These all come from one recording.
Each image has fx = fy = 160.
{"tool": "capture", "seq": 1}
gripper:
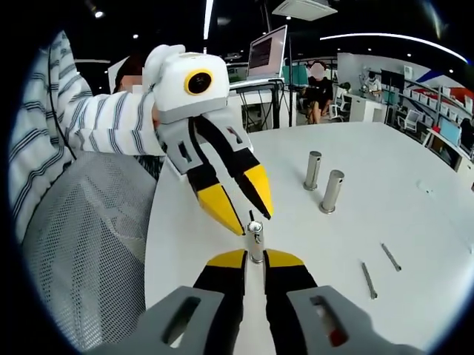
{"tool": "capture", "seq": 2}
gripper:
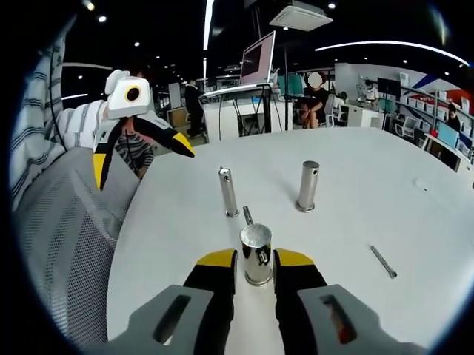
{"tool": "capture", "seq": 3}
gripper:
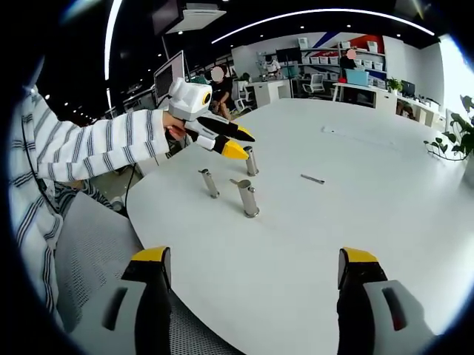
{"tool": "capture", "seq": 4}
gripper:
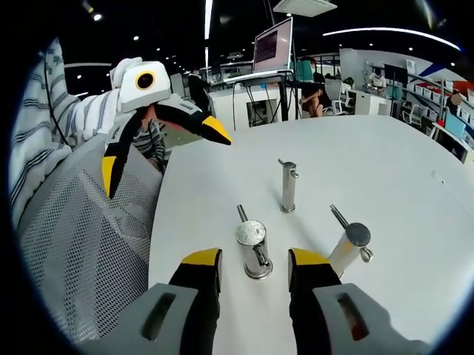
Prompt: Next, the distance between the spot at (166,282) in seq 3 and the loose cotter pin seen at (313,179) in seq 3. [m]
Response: 0.295 meters

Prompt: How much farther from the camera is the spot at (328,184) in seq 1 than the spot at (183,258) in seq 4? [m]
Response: 0.042 meters

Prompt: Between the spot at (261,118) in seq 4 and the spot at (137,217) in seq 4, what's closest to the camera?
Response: The spot at (137,217) in seq 4

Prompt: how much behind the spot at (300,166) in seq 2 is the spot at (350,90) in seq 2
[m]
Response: 3.557 meters

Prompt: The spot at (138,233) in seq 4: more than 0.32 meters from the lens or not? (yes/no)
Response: No

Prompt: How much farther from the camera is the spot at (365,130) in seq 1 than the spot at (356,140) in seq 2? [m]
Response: 0.074 meters

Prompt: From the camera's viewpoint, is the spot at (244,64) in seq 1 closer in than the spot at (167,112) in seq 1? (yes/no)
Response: No

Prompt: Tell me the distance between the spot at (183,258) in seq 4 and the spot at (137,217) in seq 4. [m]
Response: 0.122 meters

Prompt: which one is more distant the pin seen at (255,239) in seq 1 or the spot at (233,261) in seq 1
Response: The pin seen at (255,239) in seq 1

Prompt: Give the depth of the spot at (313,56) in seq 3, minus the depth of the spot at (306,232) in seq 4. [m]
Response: 3.448 meters

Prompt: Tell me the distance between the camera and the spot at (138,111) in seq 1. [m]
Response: 0.172 meters

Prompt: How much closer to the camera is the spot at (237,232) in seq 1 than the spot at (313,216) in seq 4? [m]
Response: 0.053 meters

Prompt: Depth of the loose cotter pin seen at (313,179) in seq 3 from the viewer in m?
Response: 0.295 meters

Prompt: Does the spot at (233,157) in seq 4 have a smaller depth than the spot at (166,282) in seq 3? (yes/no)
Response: No

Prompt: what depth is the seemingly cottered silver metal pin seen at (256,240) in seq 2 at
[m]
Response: 0.090 meters

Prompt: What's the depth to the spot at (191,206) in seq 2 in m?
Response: 0.220 meters

